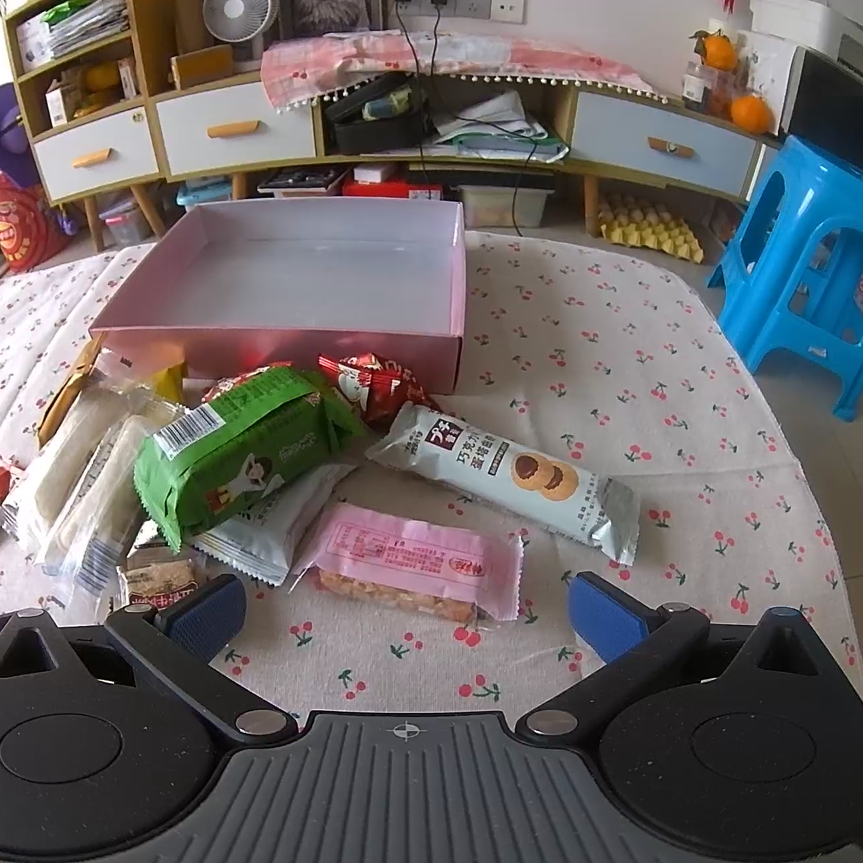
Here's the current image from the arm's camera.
Is the green pack located at (x=279, y=423) more than 3 inches wide?
Answer: no
Toward the pink box located at (x=242, y=286): must the red pack located at (x=372, y=382) shift left or right in the frame?
Answer: left
If the robot picked up the pink box located at (x=242, y=286), would it need to carry it left or right to reach the pink pack located at (x=408, y=564)?
Answer: right
For the pink box located at (x=242, y=286) to reach the location of the green pack located at (x=279, y=423), what distances along the camera's left/right, up/down and forward/back are needed? (in inches) Count right and down and forward as positive.
Answer: [3.1, 5.0, -6.2]
Is the pink pack located at (x=408, y=564) less than 1.1 inches in width?
Answer: no
From the pink pack located at (x=408, y=564), is the red pack located at (x=372, y=382) down or up in the frame?
Answer: up
The pink box located at (x=242, y=286) is the target. Does the red pack located at (x=372, y=382) need to go farther from the camera or closer to it to reach it? Answer with one word.
Answer: farther
To end up at the pink pack located at (x=408, y=564), does the pink box located at (x=242, y=286) have to move farther from the camera or closer to it?
Answer: closer
